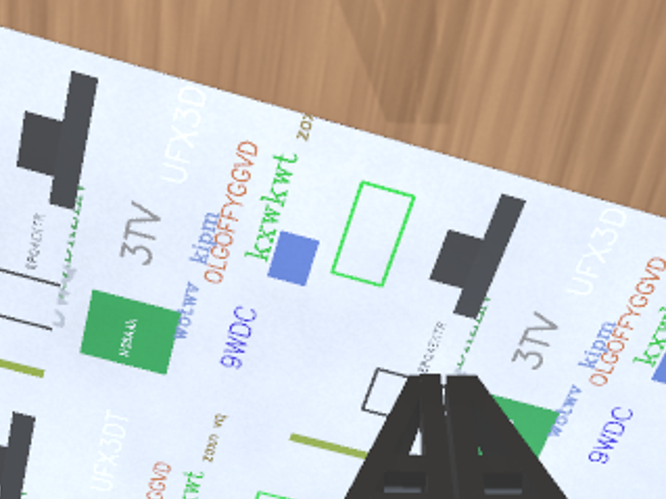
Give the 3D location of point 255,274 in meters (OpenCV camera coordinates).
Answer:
(-0.014, 0.004, 0.173)

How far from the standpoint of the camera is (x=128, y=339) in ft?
0.599

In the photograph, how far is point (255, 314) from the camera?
178 mm

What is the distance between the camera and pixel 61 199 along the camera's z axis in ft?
0.551

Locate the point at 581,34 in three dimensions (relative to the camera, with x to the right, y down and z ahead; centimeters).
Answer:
(3.9, -3.4, 14.6)

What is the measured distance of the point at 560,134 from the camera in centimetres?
15.5

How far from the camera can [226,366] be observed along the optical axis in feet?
0.605

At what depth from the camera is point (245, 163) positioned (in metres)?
0.162

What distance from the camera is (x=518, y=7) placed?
145mm

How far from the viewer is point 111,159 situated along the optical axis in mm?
163

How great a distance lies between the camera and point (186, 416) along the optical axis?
19.1 cm
